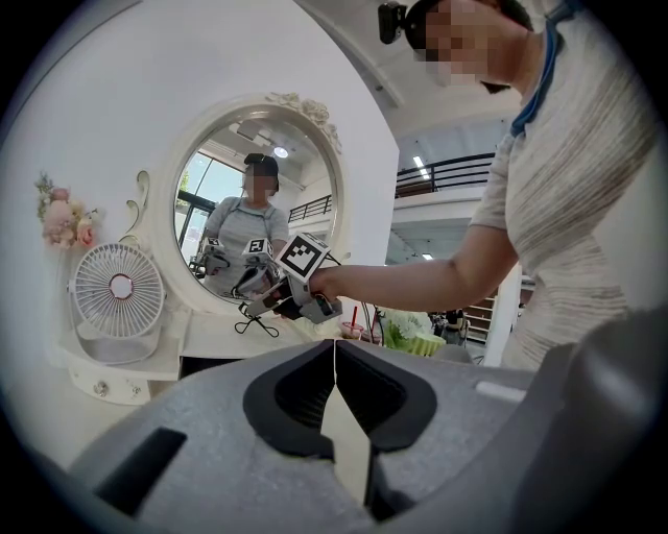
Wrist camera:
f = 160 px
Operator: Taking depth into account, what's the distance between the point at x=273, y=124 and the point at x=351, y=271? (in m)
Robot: approximately 0.508 meters
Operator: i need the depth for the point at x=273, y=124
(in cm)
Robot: approximately 37.4 centimeters
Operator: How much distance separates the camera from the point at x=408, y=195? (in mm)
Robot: approximately 2975 millimeters
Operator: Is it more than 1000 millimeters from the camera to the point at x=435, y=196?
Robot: yes
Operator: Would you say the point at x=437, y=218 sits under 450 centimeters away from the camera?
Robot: yes
